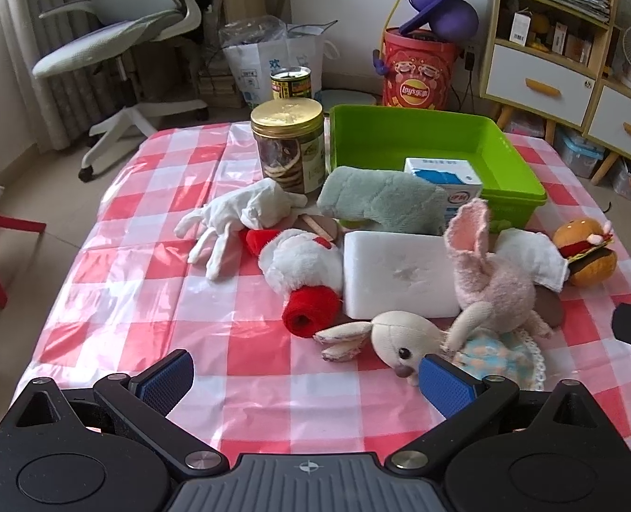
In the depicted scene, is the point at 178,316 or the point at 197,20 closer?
the point at 178,316

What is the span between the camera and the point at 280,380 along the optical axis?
0.269m

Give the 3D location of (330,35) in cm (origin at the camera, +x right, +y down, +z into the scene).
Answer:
(6.4, -91.6, 124.7)

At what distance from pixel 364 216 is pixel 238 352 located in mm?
159

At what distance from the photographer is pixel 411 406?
0.248m

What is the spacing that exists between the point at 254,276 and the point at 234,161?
8.83 inches

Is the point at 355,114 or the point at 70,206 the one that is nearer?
the point at 355,114

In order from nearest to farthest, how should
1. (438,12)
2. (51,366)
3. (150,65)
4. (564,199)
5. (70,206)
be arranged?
(51,366), (564,199), (438,12), (70,206), (150,65)

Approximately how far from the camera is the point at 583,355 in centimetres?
26.3

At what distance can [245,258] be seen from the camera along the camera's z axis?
0.364 metres

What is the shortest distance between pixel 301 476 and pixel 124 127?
1398 millimetres

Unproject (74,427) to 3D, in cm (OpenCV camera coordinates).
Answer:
(-5.5, 3.8, 5.8)

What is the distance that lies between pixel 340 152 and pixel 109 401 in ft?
1.544

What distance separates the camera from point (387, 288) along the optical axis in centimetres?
26.8

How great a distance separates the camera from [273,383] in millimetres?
268

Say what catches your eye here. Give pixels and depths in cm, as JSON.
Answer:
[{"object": "checked tablecloth", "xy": [131, 288], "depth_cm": 34.2}, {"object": "grey-green cloth", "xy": [380, 201], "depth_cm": 28.4}, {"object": "white-and-red plush", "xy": [305, 279], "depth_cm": 27.5}, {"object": "white glove", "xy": [234, 223], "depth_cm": 36.1}, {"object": "white foam block", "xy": [398, 274], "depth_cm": 27.1}, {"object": "cream rabbit doll", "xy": [396, 342], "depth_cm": 23.8}]

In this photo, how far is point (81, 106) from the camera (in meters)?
1.221

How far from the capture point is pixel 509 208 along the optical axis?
346 mm
